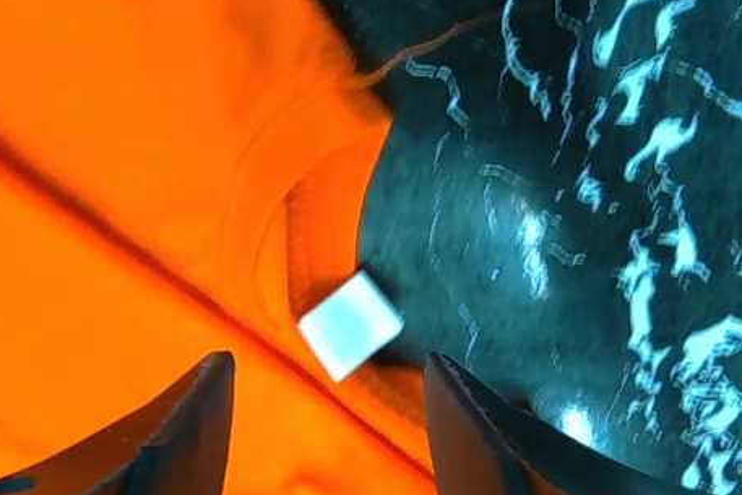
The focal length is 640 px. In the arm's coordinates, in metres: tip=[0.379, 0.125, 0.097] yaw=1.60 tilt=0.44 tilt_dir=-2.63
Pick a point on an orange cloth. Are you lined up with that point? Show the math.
Orange cloth: at (94, 143)
Spot straight below the gripper: (381, 226)
Error right in the picture ~ -0.102 m
Error up in the picture ~ 0.027 m
Picture right, in the arm's axes = (cos(yaw), sin(yaw)) = (cos(1.60), sin(1.60)) = (-0.029, 1.000)
Picture up, in the arm's axes = (-sin(yaw), cos(yaw)) = (-1.000, -0.029)
Move = error right * picture right + error up * picture up = -0.102 * (-0.029, 1.000) + 0.027 * (-1.000, -0.029) = (-0.024, -0.103) m
Target = tip + move = (0.379, 0.125) + (-0.024, -0.103) = (0.355, 0.022) m
Length of the move = sqrt((-0.024)**2 + (-0.103)**2) = 0.106 m
Lined up (within 0.02 m)? 0.106 >= 0.02, so no
